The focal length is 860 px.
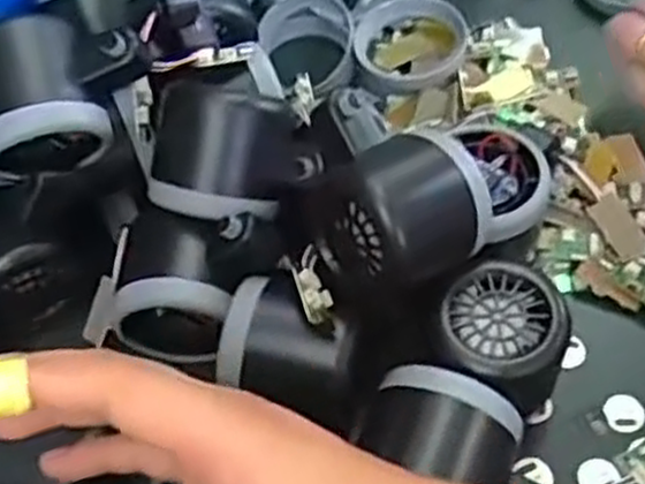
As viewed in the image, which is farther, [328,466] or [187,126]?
[187,126]

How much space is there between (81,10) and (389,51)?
17.2 centimetres

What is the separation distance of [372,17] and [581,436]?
0.24 m

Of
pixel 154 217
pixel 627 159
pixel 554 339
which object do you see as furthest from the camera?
pixel 627 159

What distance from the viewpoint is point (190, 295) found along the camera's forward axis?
0.35 metres

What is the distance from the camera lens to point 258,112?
1.191 ft

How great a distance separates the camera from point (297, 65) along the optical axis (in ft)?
1.64

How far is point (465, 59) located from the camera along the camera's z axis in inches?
18.56

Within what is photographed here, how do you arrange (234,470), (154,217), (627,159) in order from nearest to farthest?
(234,470), (154,217), (627,159)

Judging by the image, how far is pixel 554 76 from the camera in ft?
1.50

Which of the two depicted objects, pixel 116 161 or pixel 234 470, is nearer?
pixel 234 470

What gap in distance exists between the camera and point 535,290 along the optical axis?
13.60 inches

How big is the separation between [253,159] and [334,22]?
161 mm

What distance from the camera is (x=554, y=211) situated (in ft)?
1.35

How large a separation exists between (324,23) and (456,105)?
0.326 feet

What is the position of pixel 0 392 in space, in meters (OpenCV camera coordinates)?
(-0.082, 0.038, 0.217)

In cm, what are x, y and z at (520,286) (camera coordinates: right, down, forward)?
(8.0, 1.8, 34.7)

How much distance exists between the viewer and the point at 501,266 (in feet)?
1.14

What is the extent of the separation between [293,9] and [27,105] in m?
0.19

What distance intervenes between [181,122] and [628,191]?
8.54 inches

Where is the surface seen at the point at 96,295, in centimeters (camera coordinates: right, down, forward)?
(-10.4, 2.5, 39.2)

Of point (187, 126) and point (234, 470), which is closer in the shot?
point (234, 470)

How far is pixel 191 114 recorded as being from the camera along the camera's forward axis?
367mm
